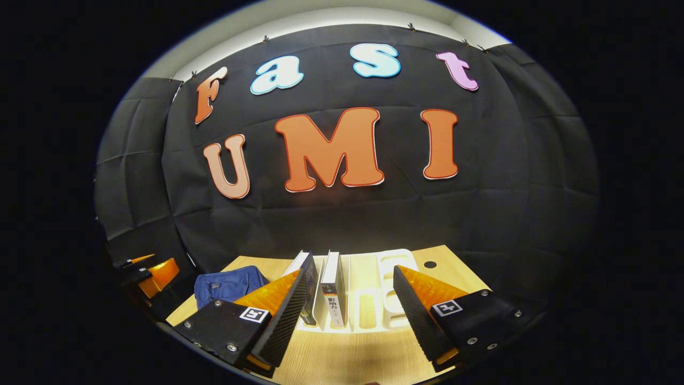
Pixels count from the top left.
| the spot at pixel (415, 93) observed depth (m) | 0.47 |
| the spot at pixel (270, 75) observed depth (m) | 0.46 |
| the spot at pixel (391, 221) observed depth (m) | 0.66 |
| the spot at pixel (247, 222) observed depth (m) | 0.67 |
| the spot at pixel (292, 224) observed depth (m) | 0.67 |
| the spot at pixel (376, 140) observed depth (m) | 0.54 |
